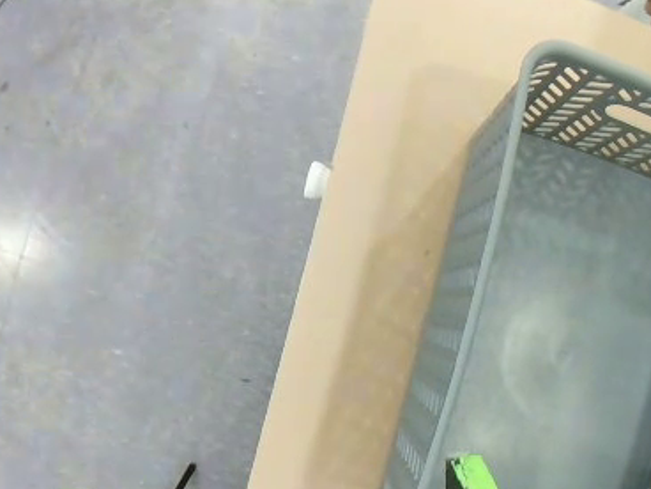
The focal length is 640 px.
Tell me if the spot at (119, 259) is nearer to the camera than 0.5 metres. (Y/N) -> N
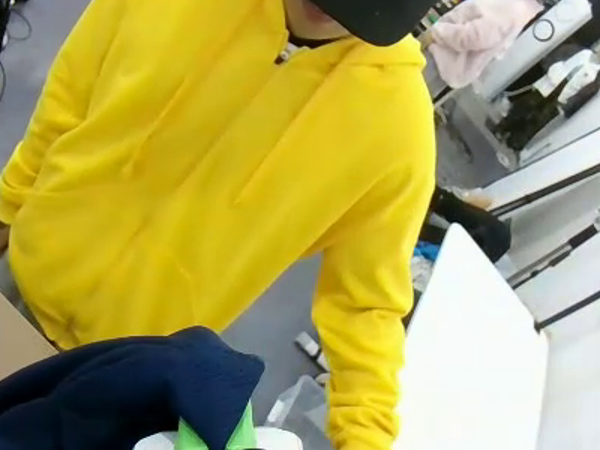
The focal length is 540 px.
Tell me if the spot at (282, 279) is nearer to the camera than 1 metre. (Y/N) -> N
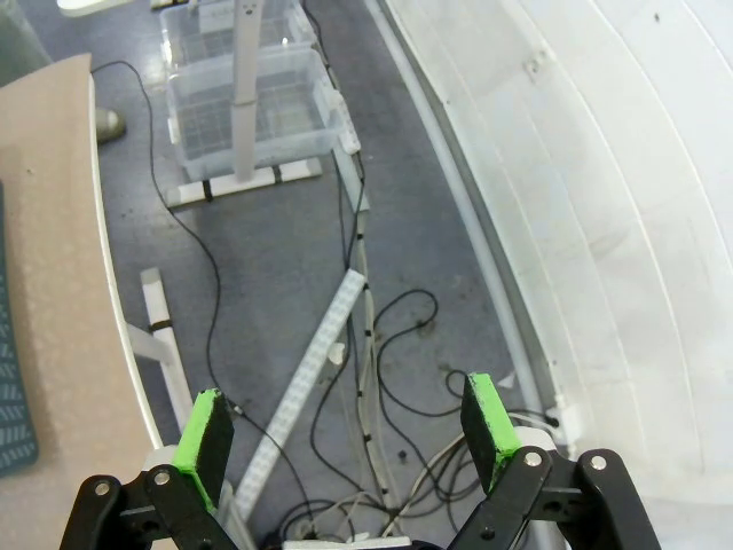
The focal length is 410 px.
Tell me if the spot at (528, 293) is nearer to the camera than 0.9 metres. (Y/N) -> N
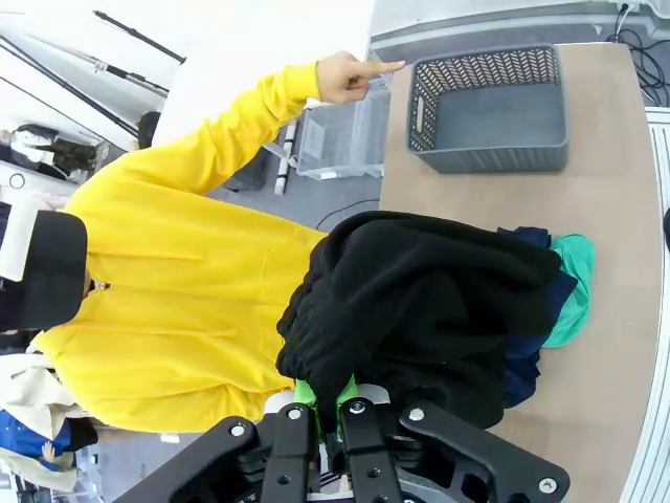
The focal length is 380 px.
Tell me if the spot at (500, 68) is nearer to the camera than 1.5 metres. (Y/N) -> Y
